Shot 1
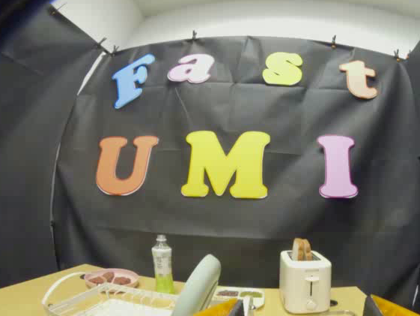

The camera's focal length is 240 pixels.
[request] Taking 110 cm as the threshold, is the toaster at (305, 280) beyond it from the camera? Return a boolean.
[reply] False
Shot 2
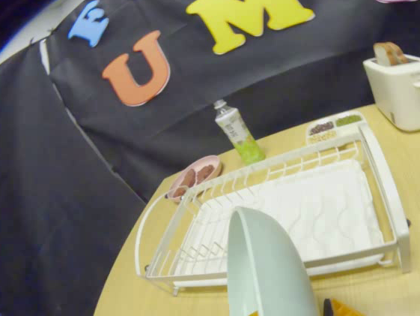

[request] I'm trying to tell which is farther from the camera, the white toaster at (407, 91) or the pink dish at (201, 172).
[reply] The pink dish is deeper.
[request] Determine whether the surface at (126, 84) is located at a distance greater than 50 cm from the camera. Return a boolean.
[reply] True
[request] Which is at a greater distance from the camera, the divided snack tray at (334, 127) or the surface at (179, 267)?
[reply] The farther one is the divided snack tray at (334, 127).
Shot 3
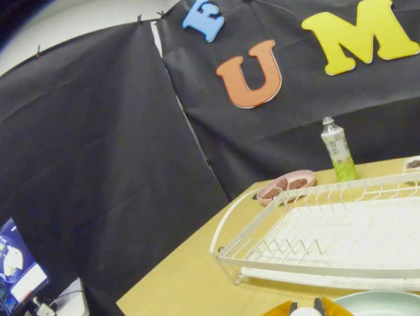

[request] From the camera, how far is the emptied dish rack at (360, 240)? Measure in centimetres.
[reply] It's about 30.4 cm away.
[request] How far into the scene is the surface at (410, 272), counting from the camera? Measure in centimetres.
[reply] About 14.1 cm from the camera.
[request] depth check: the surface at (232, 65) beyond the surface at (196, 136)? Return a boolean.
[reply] False
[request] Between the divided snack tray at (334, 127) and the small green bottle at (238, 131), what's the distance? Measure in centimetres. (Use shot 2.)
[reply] About 25.2 cm, straight-line.
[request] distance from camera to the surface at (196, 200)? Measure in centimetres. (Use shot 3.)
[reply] The depth is 112.0 cm.
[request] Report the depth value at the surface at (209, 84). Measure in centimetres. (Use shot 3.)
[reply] The camera is 107.6 cm from the surface at (209, 84).
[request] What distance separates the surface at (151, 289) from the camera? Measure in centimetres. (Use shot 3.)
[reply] Roughly 50.1 cm.
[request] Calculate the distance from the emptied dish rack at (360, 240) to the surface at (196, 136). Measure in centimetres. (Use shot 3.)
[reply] That's roughly 98.9 cm.
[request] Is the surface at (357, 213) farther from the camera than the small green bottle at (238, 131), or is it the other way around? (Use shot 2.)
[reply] the small green bottle at (238, 131)
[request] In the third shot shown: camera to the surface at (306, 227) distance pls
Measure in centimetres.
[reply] The depth is 43.1 cm.
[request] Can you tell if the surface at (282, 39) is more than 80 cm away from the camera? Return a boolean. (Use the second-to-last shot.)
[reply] False
